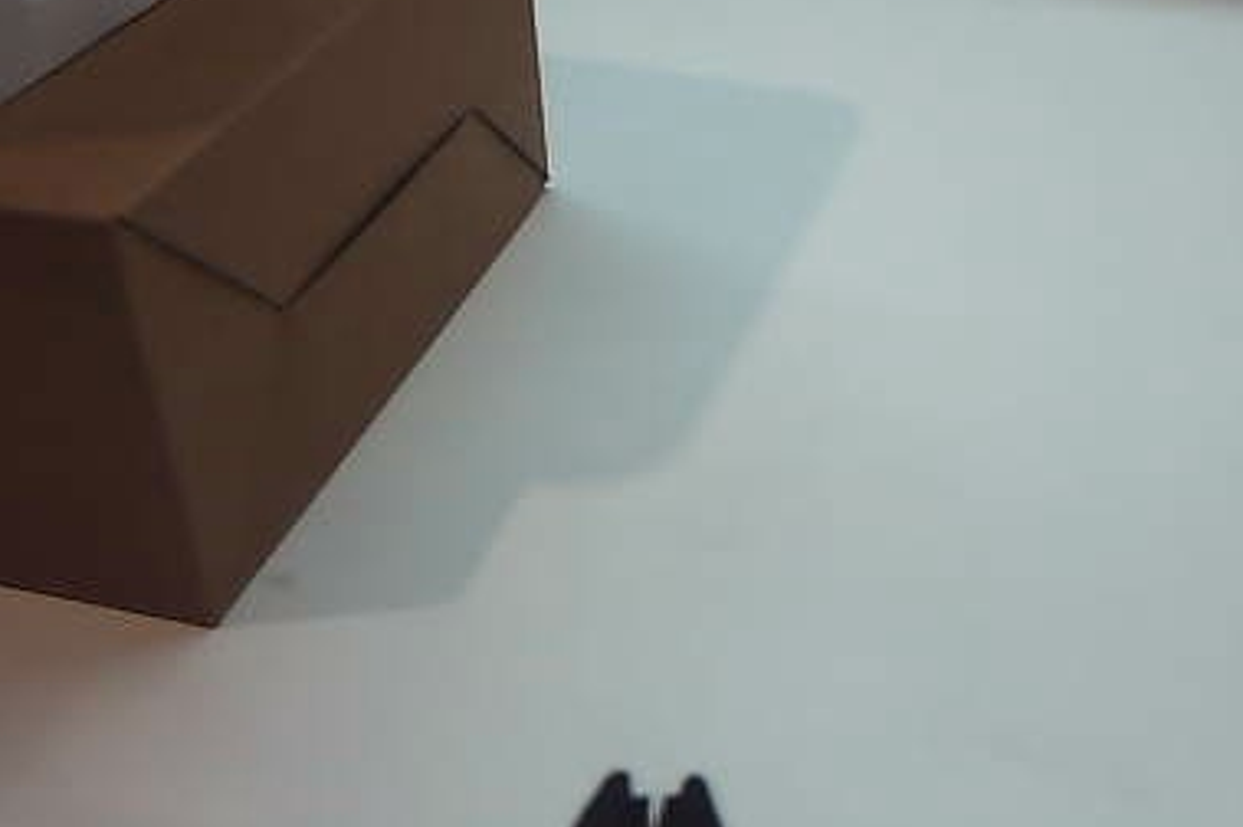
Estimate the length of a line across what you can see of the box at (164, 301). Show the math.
True span ~ 10.1 cm
Opposite edges: (66, 71), (272, 554)
Span in the image = sqrt((272 - 66)**2 + (554 - 71)**2) = 525 px
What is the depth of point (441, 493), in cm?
31.6
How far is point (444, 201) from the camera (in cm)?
35.6
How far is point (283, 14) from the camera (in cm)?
30.3
